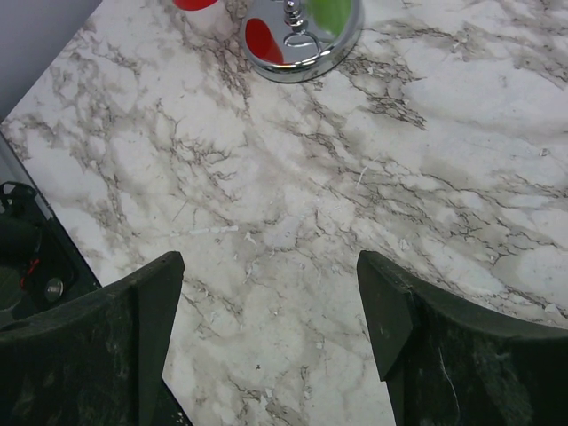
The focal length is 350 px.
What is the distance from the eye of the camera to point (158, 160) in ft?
1.46

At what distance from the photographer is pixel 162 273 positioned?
12.3 cm

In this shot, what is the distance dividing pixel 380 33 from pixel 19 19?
0.55 m

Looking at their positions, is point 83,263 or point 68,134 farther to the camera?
point 68,134

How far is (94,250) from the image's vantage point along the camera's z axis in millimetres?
445

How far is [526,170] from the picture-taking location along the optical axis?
30.4cm

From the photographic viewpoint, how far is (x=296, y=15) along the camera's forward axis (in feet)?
1.29

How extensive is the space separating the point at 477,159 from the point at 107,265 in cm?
43.0

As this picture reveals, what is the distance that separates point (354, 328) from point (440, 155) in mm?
182

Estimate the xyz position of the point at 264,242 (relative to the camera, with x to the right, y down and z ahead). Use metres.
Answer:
(-0.023, 0.030, 0.369)

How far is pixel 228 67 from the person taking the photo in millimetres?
441

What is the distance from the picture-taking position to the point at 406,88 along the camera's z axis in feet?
1.17

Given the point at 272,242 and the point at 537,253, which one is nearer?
the point at 537,253

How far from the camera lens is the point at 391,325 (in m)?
0.10

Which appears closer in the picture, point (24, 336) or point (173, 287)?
point (24, 336)

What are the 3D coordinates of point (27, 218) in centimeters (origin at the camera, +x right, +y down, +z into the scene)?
(-36.3, 0.6, 48.6)

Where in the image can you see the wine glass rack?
(302, 59)

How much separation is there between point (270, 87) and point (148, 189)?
0.20 metres
